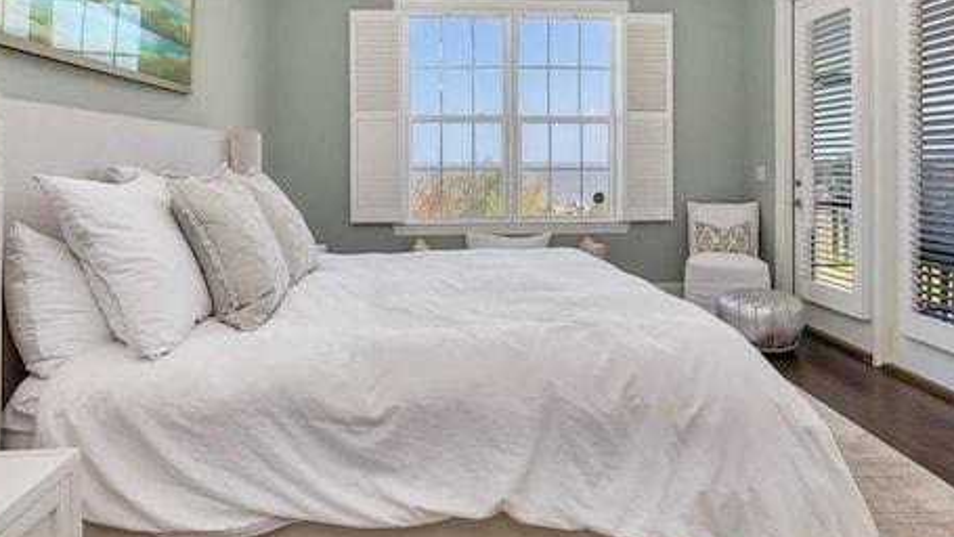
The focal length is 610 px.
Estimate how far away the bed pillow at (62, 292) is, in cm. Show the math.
Endpoints: (11, 223), (77, 354)
True size ≈ 34.9 cm
Size in the image = √((77 − 11)² + (354 − 223)²) = 147 px
Distance from the camera = focal length × true size ÷ size in the image = 610 × 34.9 ÷ 147 = 144.8 cm
